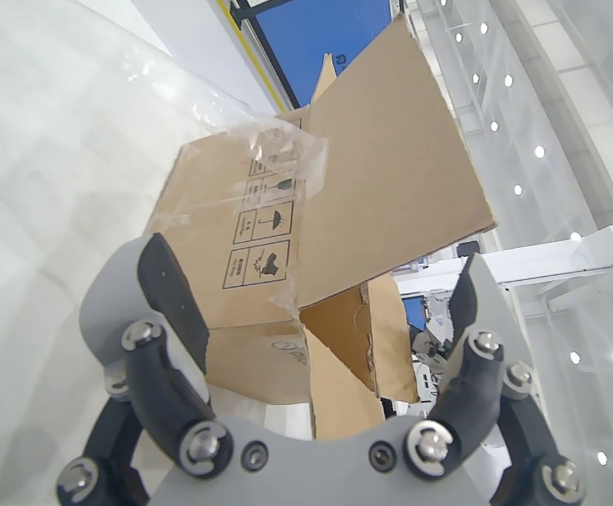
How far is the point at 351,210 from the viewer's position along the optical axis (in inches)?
7.75

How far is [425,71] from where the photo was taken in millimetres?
195

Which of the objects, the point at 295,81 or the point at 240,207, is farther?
the point at 295,81

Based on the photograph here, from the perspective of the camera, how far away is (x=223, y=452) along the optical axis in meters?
0.066

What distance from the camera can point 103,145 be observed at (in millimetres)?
264

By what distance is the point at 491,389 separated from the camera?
0.073 metres

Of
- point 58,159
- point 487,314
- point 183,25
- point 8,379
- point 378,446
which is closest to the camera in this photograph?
point 378,446

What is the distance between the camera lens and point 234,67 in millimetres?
1969

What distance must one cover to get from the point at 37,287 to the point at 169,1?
1.810 meters

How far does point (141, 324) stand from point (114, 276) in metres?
0.018

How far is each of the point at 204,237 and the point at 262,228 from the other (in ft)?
0.186

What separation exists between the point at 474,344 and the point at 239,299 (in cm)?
16.1

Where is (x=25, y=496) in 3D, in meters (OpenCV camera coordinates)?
(-0.167, 0.143, 0.174)

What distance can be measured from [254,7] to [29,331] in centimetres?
248.6

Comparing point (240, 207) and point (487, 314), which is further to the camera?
point (240, 207)

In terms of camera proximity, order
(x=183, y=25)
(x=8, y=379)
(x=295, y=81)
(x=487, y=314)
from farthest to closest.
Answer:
(x=295, y=81)
(x=183, y=25)
(x=8, y=379)
(x=487, y=314)

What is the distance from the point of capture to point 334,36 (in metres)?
2.177

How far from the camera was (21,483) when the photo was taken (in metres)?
0.174

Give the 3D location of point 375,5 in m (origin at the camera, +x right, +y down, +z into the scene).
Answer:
(0.467, -1.715, 1.973)

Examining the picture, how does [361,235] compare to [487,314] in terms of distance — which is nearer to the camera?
[487,314]

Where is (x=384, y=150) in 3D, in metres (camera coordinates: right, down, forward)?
(0.052, -0.068, 0.198)

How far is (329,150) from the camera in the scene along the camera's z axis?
23.8cm

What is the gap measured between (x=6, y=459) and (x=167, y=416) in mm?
189
